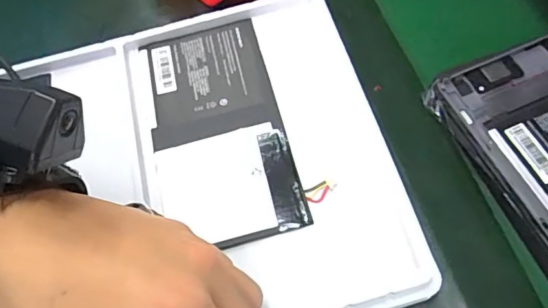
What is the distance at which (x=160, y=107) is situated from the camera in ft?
1.132

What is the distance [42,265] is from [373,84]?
25.6 cm

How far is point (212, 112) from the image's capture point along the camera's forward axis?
1.108 feet

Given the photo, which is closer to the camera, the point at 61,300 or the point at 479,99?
the point at 61,300

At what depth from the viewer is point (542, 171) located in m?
0.306

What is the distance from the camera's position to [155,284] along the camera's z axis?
190 millimetres

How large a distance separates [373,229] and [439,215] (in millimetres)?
55

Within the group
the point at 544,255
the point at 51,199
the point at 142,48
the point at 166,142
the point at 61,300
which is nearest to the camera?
the point at 61,300

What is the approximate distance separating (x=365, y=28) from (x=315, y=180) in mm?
150

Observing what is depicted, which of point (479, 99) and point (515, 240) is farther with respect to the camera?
point (479, 99)

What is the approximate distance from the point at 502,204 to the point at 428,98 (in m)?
0.089

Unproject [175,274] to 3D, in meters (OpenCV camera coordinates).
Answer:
(-0.041, 0.050, 0.197)

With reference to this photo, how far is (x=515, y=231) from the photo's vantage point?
30.1 cm

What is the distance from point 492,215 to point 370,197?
3.24 inches

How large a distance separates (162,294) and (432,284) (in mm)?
161

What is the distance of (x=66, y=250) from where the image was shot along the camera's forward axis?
193mm

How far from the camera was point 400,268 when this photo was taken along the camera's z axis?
0.903 ft

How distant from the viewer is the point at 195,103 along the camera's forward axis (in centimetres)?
34.3

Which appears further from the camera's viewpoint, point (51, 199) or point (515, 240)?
point (515, 240)

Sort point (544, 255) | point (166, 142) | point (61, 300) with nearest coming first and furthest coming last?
1. point (61, 300)
2. point (544, 255)
3. point (166, 142)

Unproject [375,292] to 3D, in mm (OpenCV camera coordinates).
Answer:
(58, 78, 270)

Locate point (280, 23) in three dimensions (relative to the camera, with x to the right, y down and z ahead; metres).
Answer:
(0.005, -0.102, 0.373)

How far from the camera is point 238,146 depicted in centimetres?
32.1
